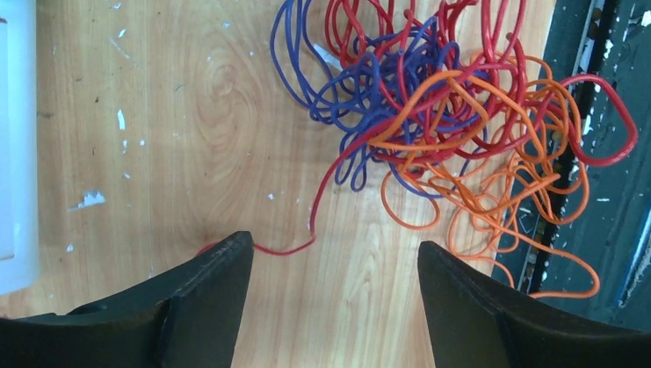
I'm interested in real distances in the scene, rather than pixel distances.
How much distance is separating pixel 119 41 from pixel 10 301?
0.464ft

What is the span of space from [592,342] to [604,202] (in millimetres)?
237

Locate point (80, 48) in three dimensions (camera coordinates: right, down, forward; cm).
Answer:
(-10.8, -6.0, 17.1)

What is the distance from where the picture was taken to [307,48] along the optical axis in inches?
7.28

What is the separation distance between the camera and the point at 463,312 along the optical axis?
0.300 ft

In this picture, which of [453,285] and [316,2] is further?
[316,2]

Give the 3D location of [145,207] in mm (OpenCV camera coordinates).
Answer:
(-90, 12, 191)

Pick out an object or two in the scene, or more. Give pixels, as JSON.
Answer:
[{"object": "cables", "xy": [449, 106]}]

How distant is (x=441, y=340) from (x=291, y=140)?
0.396 ft

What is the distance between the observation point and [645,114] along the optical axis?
22.2cm

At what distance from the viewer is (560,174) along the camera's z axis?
22.8cm

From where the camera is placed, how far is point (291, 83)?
0.616 feet

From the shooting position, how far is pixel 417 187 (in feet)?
0.68

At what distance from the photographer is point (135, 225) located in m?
0.19

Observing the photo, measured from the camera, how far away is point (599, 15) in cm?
20.8

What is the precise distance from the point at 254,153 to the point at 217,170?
2.0 cm

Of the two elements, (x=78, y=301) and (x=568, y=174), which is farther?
(x=568, y=174)

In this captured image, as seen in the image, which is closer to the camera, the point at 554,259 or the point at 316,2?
the point at 316,2
